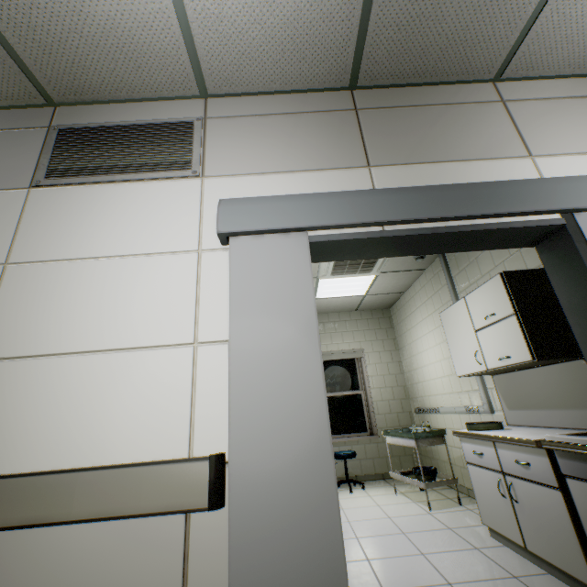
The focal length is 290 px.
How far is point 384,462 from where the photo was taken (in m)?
5.55

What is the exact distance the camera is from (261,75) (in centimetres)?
188

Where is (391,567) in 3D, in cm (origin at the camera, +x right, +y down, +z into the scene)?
(83, 232, 249)

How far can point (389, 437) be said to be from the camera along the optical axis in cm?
461

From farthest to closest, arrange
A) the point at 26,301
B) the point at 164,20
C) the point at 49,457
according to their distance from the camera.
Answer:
the point at 164,20
the point at 26,301
the point at 49,457

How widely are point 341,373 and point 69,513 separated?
5659 millimetres

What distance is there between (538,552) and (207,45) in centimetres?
420

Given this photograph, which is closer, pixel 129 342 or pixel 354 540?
pixel 129 342

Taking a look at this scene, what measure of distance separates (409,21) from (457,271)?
3075mm

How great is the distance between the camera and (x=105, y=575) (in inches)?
41.6

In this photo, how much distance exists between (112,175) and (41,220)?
451 mm

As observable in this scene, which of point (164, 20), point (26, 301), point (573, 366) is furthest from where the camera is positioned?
point (573, 366)

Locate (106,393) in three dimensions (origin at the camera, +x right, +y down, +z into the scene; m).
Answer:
(-0.82, 0.44, 1.29)

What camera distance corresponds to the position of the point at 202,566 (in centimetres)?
106

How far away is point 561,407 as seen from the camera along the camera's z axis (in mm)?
2592

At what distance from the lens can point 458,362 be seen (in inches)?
134

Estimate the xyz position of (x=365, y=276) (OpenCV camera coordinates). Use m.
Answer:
(1.21, -0.28, 4.93)

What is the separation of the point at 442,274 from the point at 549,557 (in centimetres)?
316

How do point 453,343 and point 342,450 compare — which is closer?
point 453,343

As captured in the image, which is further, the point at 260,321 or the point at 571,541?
the point at 571,541

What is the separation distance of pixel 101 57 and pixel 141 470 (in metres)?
2.21

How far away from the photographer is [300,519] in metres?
1.05

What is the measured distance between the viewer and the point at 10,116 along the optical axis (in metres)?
1.94
